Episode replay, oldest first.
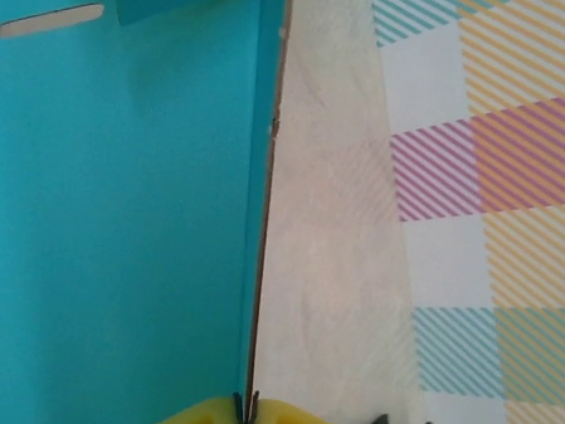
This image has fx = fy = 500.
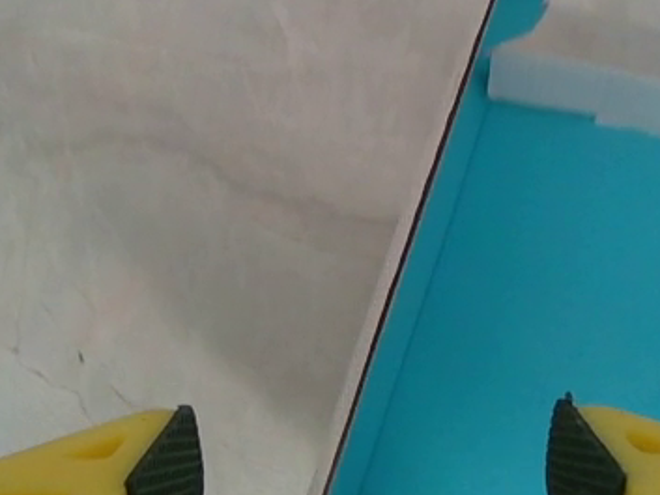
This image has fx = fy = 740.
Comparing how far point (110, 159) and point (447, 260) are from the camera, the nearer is point (447, 260).
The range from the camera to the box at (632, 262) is 276 millimeters.
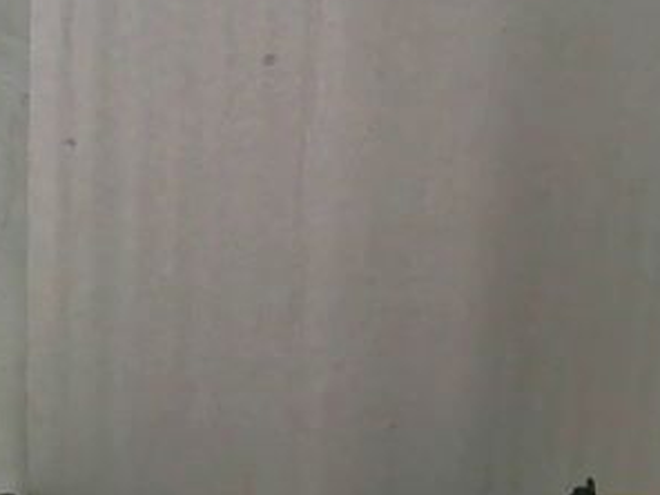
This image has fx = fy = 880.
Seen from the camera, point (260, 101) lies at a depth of 116 millimeters.
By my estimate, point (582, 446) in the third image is 131 millimeters from the camera.
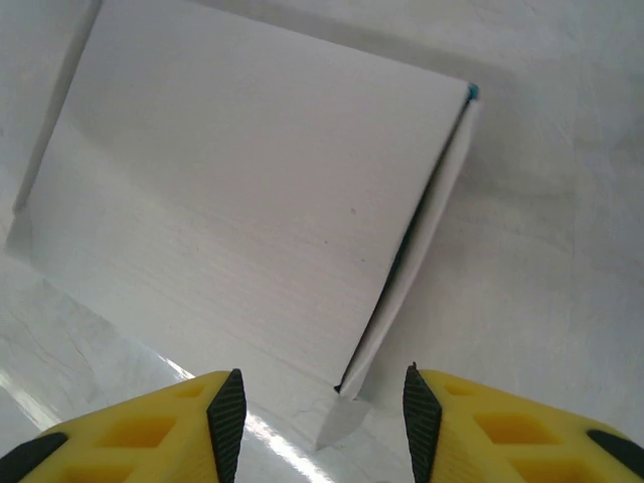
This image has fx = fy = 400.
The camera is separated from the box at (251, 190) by 172 millimeters.
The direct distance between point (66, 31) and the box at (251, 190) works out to 188 millimeters.
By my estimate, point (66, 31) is 249 millimeters from the camera.
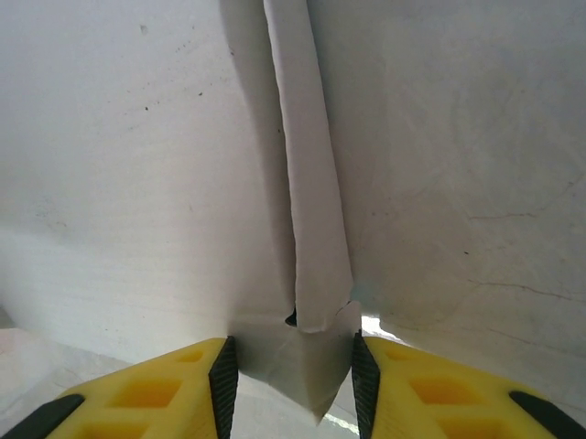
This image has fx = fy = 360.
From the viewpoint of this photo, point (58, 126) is 102 millimeters away.
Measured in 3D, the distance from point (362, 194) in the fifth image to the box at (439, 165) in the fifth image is 21 millimeters.
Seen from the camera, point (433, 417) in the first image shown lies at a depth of 507 millimeters.
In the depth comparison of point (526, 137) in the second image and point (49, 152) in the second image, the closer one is point (526, 137) in the second image.
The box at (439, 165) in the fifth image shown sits 83 millimeters from the camera.
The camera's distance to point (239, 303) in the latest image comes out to 87 millimeters.
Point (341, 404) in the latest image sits 116 millimeters from the camera.
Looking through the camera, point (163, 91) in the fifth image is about 78 millimeters away.
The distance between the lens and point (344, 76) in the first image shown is 450 millimeters.
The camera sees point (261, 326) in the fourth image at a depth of 167 millimeters.
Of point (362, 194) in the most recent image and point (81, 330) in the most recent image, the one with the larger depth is point (81, 330) in the most recent image.
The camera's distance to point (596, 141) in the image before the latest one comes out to 165 millimeters.
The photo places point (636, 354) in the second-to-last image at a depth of 157 millimeters.
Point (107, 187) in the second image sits 343 millimeters from the camera.
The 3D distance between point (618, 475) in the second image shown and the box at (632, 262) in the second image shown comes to 224 millimeters.
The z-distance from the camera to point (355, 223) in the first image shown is 438 millimeters.
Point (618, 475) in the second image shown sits 71 millimeters from the camera.
